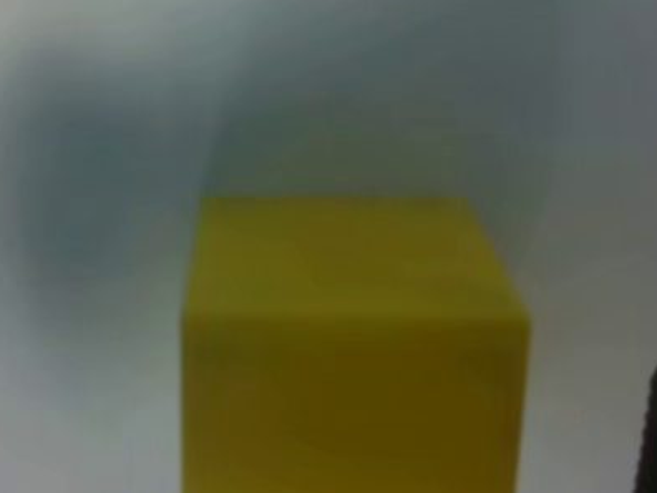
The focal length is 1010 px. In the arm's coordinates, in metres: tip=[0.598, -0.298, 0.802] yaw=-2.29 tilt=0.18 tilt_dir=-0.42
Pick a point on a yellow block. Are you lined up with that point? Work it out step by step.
Yellow block: pixel (354, 369)
Going straight down, the gripper lands at: (253, 423)
Error right in the image ≈ 0.011 m
Error up in the image ≈ 0.008 m
Image right, in the arm's axes = (cos(yaw), sin(yaw)) = (cos(-2.29), sin(-2.29)) = (-0.659, -0.752)
Image up, in the arm's axes = (-sin(yaw), cos(yaw)) = (0.752, -0.659)
Move = error right · image right + error up · image up = 0.011 · (-0.659, -0.752) + 0.008 · (0.752, -0.659) = (-0.001, -0.014) m
New position = tip + move = (0.598, -0.298) + (-0.001, -0.014) = (0.597, -0.312) m
Length of the move = √((-0.001)² + (-0.014)²) = 0.014 m
Lined up (within 0.02 m)? 0.014 < 0.02, so yes
